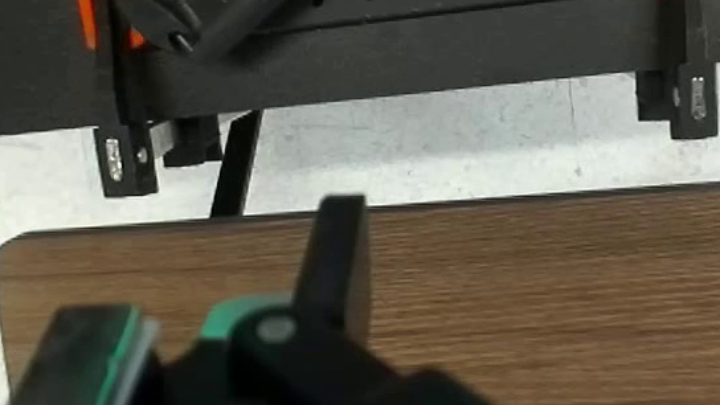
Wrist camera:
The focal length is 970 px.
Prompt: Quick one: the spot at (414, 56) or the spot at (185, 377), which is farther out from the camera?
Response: the spot at (414, 56)

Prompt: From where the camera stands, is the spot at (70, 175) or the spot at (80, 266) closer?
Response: the spot at (80, 266)

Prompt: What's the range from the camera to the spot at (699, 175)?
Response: 1170 millimetres

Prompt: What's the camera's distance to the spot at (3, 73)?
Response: 511 millimetres

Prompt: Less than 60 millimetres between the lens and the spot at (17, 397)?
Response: no

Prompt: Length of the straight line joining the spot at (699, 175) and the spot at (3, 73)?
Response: 892 millimetres

